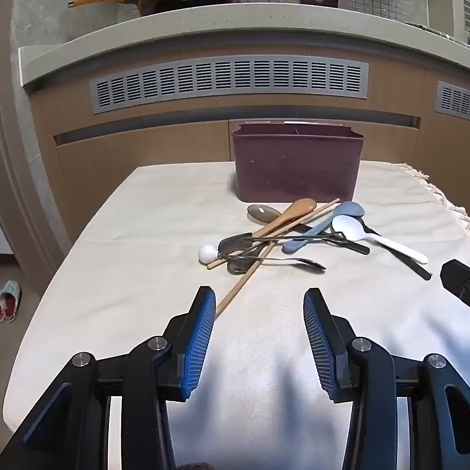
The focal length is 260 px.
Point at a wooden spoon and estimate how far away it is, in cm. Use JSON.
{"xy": [303, 206], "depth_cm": 34.3}
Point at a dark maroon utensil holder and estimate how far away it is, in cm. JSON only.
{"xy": [284, 162], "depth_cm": 35.4}
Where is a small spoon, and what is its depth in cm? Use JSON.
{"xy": [348, 226], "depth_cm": 31.7}
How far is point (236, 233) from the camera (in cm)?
32.8
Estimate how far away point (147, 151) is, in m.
0.52
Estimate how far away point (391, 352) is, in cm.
17.9
